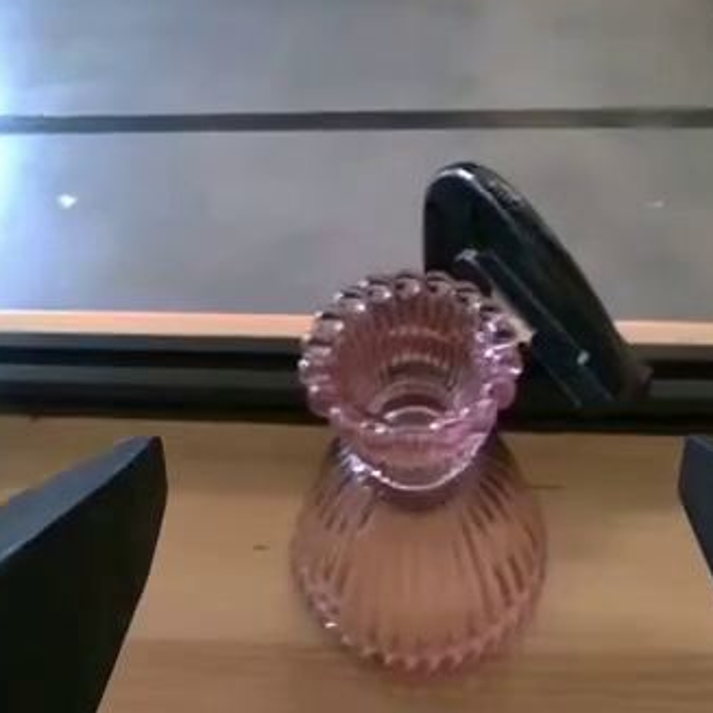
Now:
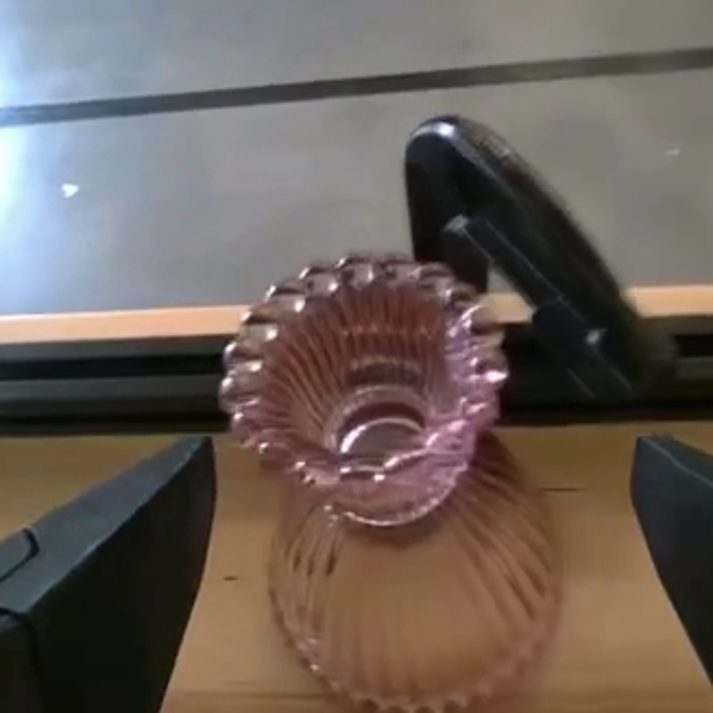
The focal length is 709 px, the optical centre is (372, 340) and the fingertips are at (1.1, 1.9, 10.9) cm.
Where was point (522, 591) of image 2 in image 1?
[516, 566]
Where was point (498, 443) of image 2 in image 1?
[499, 439]
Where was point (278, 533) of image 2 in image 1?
[306, 503]
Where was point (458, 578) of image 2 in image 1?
[465, 547]
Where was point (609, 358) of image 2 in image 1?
[596, 376]
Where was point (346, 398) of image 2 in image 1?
[385, 388]
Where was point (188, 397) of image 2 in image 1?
[215, 389]
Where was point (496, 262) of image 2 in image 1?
[499, 290]
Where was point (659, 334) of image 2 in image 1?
[639, 359]
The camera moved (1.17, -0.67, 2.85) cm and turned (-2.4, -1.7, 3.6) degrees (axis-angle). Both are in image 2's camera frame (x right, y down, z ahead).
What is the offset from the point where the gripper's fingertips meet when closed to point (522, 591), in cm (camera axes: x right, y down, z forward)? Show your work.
Match in image 1: (516, 566)
Lens distortion: small
With the camera's turn undone = (516, 566) rotated by (2.4, 1.7, -3.6) degrees = (549, 525)
Disparity in y = 525 - 591 = -66 px
Pixels from centre = 525 - 340 = 185 px
Depth = (focal length × move down - pixels from centre × move ahead) / disparity = (709 × (-0.67) - 185 × 2.85) / (-66) = (-475.03 - 527.25) / (-66) = -1002.28 / (-66) = 15.2 cm
Right of the camera = (x - centre x) × depth / focal length = (522 - 372) × 15.2 / 709 = 3.2 cm
Down from the camera = (y - centre y) × depth / focal length = (591 - 340) × 15.2 / 709 = 5.4 cm
From the fingertips = (right, down, depth) - fingertips = (3.2, 5.4, 15.2) - (1.1, 1.9, 10.9) = (2.1, 3.5, 4.3) cm
Between the fingers? no
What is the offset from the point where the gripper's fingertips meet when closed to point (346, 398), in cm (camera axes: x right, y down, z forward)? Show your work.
Match in image 1: (385, 388)
Lens distortion: small
With the camera's turn undone = (385, 388) rotated by (2.4, 1.7, -3.6) degrees = (408, 357)
Disparity in x = 408 - 346 = 62 px
Pixels from centre = 408 - 372 = 36 px
Depth = (focal length × move right - pixels from centre × move ahead) / disparity = (709 × 1.17 - 36 × 2.85) / 62 = (829.53 - 102.6) / 62 = 726.93 / 62 = 11.7 cm
Right of the camera = (x - centre x) × depth / focal length = (346 - 372) × 11.7 / 709 = -0.4 cm
Down from the camera = (y - centre y) × depth / focal length = (398 - 340) × 11.7 / 709 = 1.0 cm
From the fingertips = (right, down, depth) - fingertips = (-0.4, 1.0, 11.7) - (1.1, 1.9, 10.9) = (-1.5, -0.9, 0.8) cm
Between the fingers? maybe
